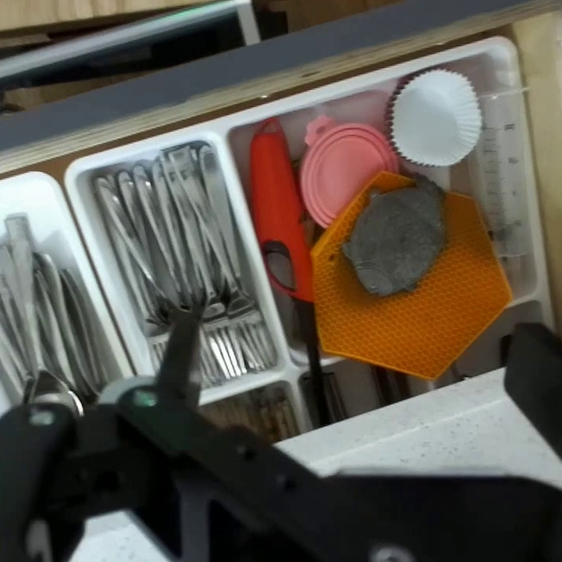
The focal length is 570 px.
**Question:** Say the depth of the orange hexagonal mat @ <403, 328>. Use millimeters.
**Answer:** 494 mm.

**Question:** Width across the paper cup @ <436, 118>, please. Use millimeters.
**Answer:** 73 mm.

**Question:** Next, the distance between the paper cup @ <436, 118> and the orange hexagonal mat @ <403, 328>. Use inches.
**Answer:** 6.9 in.

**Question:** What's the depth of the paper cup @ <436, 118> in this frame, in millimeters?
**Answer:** 454 mm.

